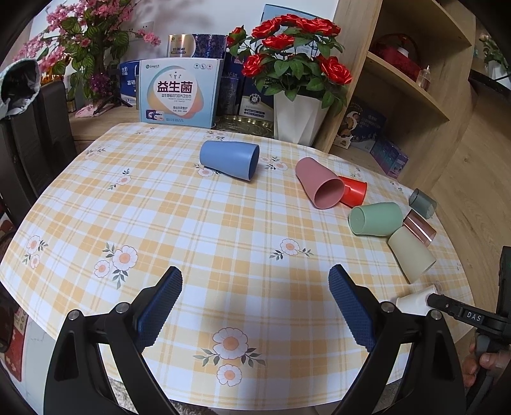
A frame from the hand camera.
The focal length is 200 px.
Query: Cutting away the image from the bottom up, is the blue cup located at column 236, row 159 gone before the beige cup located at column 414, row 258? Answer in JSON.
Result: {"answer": "no"}
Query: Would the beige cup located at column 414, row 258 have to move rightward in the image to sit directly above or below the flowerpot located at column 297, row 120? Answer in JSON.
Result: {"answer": "no"}
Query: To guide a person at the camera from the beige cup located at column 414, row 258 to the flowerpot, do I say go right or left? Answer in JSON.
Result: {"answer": "left"}
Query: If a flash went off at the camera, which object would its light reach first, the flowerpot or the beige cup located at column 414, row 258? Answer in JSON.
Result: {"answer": "the beige cup"}
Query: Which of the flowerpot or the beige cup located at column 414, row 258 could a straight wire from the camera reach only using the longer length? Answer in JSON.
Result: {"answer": "the flowerpot"}
